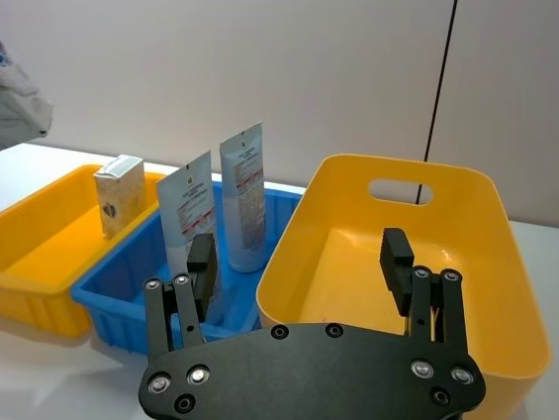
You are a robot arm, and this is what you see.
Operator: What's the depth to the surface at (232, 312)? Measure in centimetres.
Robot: around 43.0 centimetres
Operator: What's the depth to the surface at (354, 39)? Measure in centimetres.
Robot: around 54.1 centimetres
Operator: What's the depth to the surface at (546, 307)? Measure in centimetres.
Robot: around 44.2 centimetres
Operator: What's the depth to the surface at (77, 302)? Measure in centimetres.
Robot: around 35.4 centimetres
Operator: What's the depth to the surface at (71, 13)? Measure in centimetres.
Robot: around 66.0 centimetres
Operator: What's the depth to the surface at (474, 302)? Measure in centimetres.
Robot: around 39.7 centimetres
